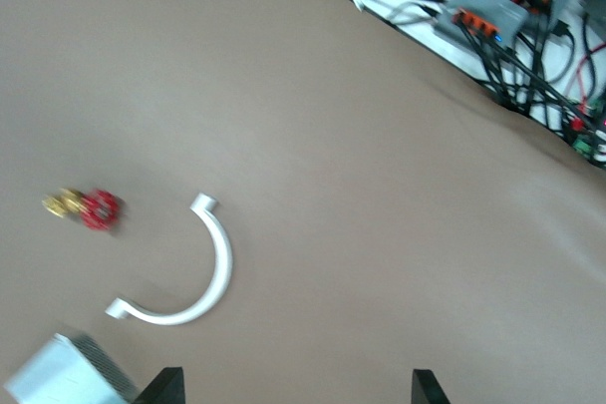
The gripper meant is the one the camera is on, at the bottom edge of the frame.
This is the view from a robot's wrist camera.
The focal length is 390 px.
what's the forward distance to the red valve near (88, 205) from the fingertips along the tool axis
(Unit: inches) Around 12.2 inches
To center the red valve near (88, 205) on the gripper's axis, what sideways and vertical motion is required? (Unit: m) 0.275 metres to the left; 0.081 metres up
